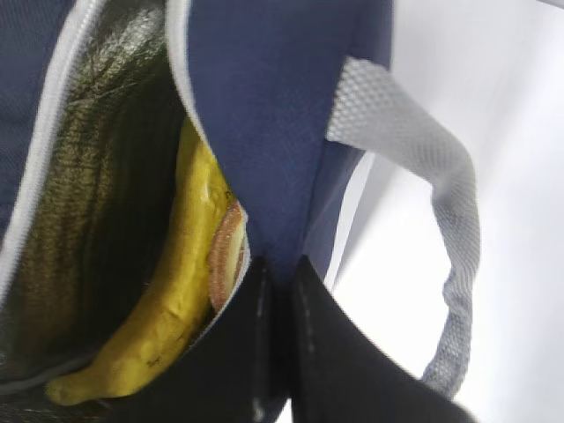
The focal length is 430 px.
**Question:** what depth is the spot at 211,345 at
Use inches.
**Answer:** 3.0 in

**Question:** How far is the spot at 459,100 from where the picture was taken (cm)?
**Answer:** 37.2 cm

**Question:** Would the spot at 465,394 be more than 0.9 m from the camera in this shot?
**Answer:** No

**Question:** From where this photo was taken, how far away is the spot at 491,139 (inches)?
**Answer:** 14.3 in

